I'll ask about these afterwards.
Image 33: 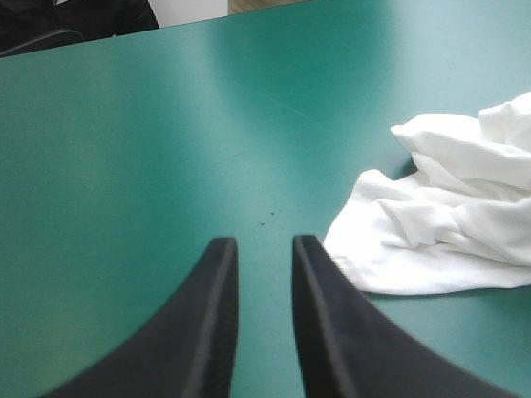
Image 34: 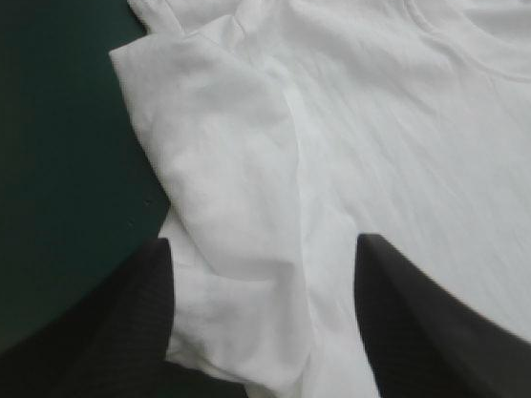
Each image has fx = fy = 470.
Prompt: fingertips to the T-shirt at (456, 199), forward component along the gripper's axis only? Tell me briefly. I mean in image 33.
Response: About 8.4 inches, forward only.

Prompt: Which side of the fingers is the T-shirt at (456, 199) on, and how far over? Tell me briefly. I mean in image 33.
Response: About 5.7 inches right.

